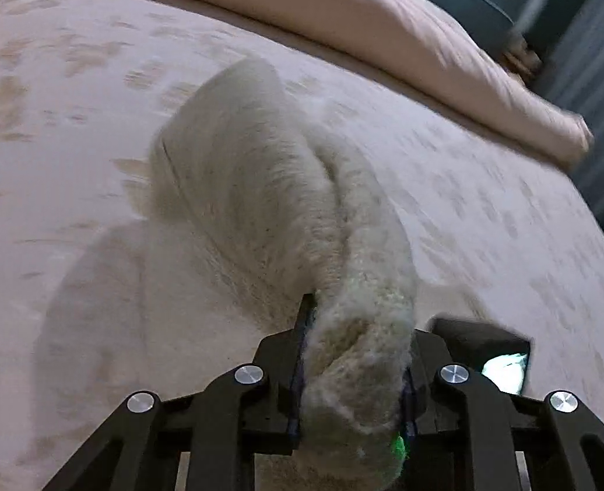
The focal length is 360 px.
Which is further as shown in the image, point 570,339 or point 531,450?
point 570,339

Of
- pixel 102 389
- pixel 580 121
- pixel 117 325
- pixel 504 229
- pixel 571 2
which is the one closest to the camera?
pixel 102 389

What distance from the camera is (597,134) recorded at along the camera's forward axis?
4.351 feet

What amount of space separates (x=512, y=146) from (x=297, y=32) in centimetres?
66.2

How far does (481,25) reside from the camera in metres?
1.48

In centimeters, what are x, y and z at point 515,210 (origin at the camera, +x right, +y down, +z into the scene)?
(41.0, -6.3, 60.6)

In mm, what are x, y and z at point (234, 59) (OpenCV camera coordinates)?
(-116, -287, 507)

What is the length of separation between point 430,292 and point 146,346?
0.29m

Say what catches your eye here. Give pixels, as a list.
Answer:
- floral bedspread [4,105]
- bunched cream sweater [261,187]

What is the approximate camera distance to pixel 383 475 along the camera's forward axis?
0.260 feet

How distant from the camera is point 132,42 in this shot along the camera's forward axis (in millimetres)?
432

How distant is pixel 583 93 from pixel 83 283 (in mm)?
2256

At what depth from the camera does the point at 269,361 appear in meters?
0.09

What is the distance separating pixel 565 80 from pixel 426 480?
233.6 cm

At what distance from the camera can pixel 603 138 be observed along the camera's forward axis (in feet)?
4.23

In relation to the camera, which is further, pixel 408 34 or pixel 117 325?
pixel 408 34

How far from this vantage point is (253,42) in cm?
56.9

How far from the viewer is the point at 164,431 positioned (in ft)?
0.23
